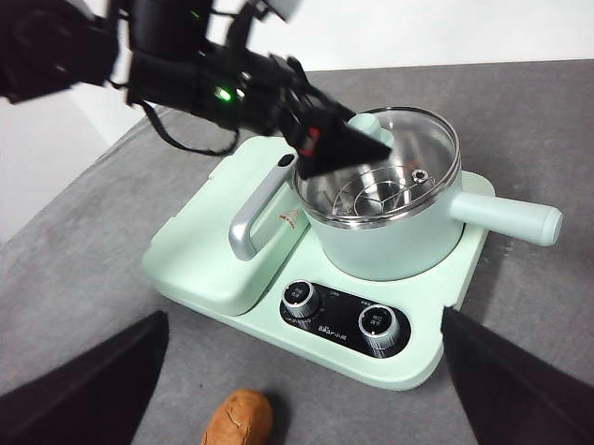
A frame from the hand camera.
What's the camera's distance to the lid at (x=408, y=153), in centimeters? 40.1 cm from the camera.
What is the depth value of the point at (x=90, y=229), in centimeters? The depth is 74.6 cm.
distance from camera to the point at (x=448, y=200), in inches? I'd say 14.2 in.
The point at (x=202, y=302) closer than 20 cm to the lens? No
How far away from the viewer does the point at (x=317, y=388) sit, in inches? Roughly 16.5 in from the viewpoint.
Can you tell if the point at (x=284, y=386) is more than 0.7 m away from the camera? No
